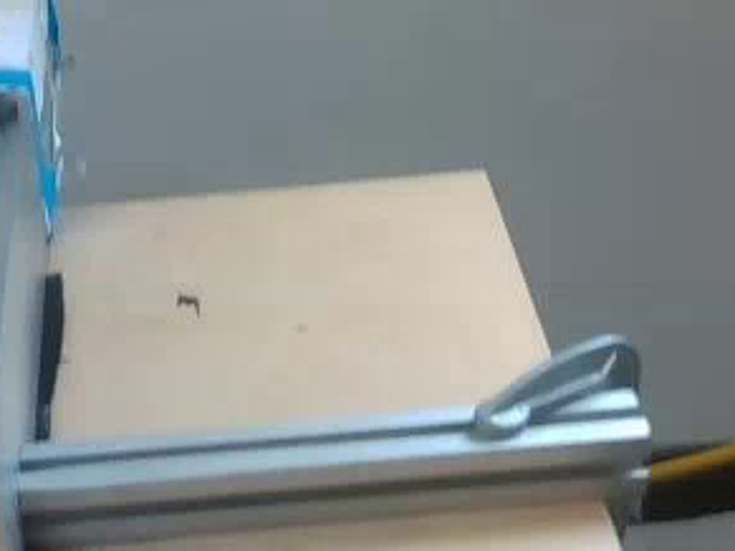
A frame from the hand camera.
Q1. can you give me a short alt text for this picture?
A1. a slightly blurry close-up of a silver metal bar lying across a pale wooden board, with a grey surface behind it.

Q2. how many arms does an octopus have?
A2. eight arms

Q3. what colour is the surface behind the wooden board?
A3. it's a plain grey.

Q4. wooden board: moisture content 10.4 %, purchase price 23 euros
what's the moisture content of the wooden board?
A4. 10.4 %

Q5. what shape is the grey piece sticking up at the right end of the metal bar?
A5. a slanted, rounded loop

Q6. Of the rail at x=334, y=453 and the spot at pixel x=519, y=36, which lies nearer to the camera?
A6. The rail at x=334, y=453 sits closer.

